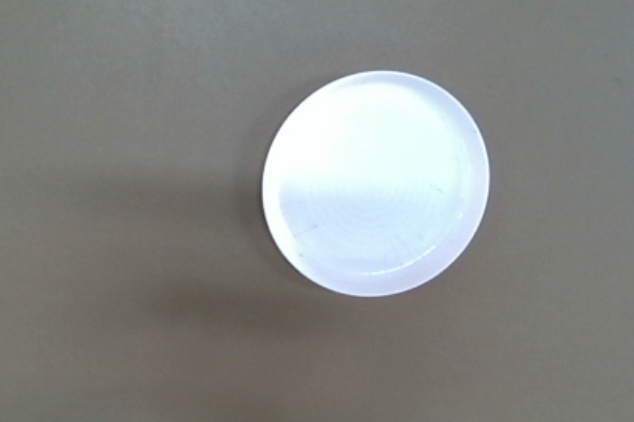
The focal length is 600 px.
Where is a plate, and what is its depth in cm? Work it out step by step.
Position in the image: (376, 167)
Endpoints: (375, 71), (375, 296)
Size in pixels = 296 - 71 = 225 px
Physical size ≈ 18.7 cm
Distance from the camera = focal length · physical size / size in pixels = 600 · 18.7 / 225 = 49.9 cm
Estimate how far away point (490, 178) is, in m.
0.51
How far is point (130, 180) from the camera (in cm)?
49.8
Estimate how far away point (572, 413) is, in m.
0.57
